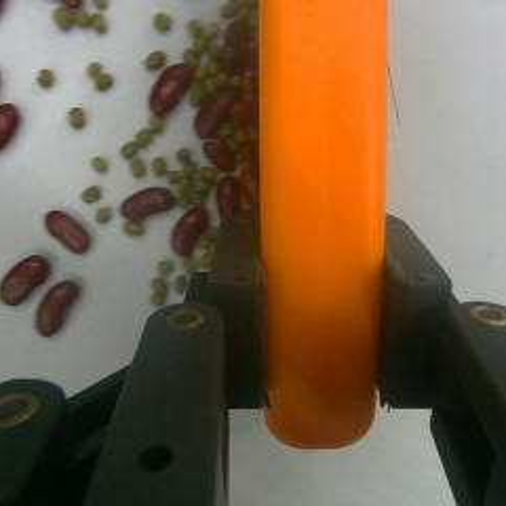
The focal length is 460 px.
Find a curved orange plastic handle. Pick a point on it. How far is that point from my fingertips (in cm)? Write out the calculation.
Where the fingertips would meet: at (311, 288), depth ≈ 11.2 cm
Curved orange plastic handle: at (323, 36), depth ≈ 7.1 cm
Forward = object depth - fingertip depth = 7.1 - 11.2 = -4.1 cm
Right of the fingertips ≈ -0.1 cm
Down from the fingertips ≈ -4.2 cm
Total distance = sqrt(forward^2 + right^2 + down^2) = sqrt((-4.1)^2 + (-0.1)^2 + (-4.2)^2) = 5.9 cm
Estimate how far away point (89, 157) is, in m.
0.13
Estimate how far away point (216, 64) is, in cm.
13.8
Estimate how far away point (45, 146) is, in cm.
13.0
